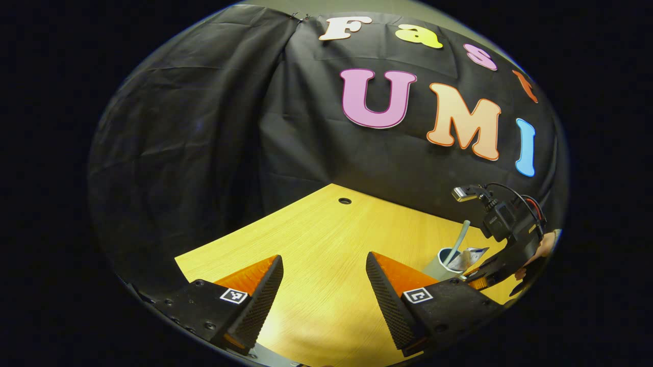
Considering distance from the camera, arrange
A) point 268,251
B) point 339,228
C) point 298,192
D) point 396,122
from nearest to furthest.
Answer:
1. point 268,251
2. point 339,228
3. point 396,122
4. point 298,192

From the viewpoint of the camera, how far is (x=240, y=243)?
34.8 centimetres

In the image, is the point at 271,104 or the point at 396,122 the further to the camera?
the point at 271,104

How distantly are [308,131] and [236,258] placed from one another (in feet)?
2.169

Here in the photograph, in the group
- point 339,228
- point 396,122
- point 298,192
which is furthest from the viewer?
point 298,192

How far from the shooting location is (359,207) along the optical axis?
0.628 meters

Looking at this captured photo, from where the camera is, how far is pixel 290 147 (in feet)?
2.452

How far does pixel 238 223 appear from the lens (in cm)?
80.1

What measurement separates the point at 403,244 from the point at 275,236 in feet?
1.209

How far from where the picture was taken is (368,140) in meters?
0.638

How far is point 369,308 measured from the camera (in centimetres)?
21.8

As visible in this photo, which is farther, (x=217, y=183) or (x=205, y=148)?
(x=217, y=183)

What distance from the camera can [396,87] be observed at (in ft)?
1.592

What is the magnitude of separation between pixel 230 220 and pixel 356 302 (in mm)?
767

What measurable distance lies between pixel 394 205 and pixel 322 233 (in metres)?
0.405

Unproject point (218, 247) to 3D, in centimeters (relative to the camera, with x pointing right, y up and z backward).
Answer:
(-26.7, -16.7, -31.4)

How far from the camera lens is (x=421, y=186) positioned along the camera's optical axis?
23.74 inches

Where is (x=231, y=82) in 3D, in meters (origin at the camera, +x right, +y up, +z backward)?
(-0.424, 0.539, -0.491)

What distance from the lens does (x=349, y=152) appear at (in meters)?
0.694

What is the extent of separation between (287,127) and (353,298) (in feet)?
2.630

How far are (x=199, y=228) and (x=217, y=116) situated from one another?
0.583 m

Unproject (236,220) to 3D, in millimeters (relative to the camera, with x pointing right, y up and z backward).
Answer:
(-490, -202, -787)

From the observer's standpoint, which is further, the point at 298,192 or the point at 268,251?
the point at 298,192
